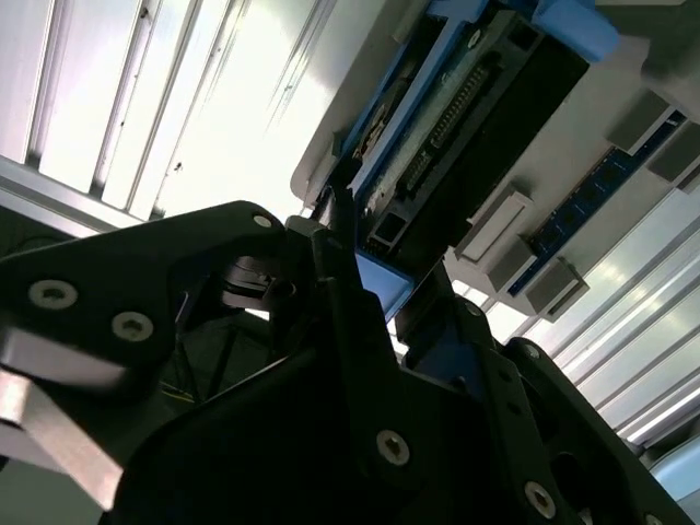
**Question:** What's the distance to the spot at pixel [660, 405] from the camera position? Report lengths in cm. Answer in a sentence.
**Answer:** From the viewpoint of this photo, the spot at pixel [660, 405] is 38.2 cm away.

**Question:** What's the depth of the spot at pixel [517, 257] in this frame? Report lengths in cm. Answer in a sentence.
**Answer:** From where the picture was taken, the spot at pixel [517, 257] is about 28.0 cm away.

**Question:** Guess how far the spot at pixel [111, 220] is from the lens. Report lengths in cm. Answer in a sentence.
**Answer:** The camera is separated from the spot at pixel [111, 220] by 29.1 cm.

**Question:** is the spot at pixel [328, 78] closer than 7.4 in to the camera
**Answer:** No

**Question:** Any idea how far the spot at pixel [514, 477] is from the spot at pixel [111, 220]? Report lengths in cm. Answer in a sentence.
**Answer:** The straight-line distance between the spot at pixel [514, 477] and the spot at pixel [111, 220] is 29.7 cm.

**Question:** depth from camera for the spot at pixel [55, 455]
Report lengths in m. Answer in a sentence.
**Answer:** From the viewpoint of this photo, the spot at pixel [55, 455] is 0.062 m away.

